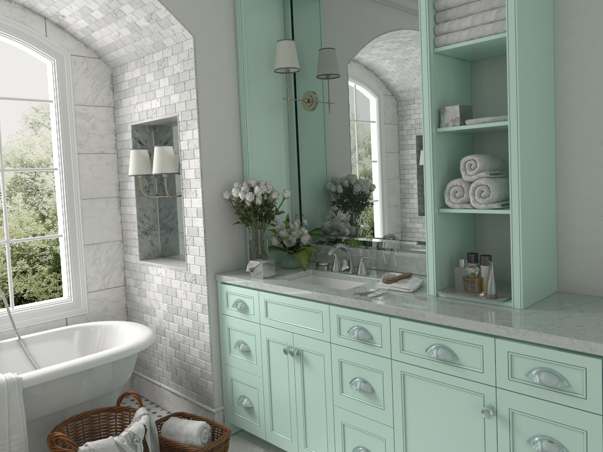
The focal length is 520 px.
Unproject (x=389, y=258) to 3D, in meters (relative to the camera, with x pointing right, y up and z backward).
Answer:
(0.58, -0.36, -3.42)

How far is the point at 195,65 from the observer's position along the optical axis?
3473mm

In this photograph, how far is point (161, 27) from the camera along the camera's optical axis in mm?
3520

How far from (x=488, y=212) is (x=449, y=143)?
18.3 inches

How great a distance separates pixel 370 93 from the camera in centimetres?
344

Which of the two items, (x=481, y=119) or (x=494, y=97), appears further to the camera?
(x=494, y=97)

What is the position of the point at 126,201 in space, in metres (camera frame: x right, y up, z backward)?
(-1.44, 0.02, -4.30)

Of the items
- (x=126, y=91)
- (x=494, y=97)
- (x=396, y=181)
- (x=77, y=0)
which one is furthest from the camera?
(x=126, y=91)

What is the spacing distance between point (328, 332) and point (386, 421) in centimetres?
54

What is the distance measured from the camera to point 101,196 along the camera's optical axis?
14.0 ft

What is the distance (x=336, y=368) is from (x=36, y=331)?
95.9 inches

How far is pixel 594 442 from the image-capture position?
6.38ft

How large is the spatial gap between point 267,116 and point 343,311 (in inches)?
66.3

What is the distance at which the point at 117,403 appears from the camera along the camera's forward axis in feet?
10.1

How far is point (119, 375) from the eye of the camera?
3350 mm

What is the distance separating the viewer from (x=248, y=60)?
372cm

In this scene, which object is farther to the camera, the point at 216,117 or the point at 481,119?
the point at 216,117

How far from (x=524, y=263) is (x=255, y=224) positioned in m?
1.73

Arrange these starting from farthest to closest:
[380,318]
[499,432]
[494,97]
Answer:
1. [494,97]
2. [380,318]
3. [499,432]

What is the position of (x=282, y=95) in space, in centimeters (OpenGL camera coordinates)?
(-14, 83, -395)

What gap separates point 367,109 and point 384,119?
0.50 feet

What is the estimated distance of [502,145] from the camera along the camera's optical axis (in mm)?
2847
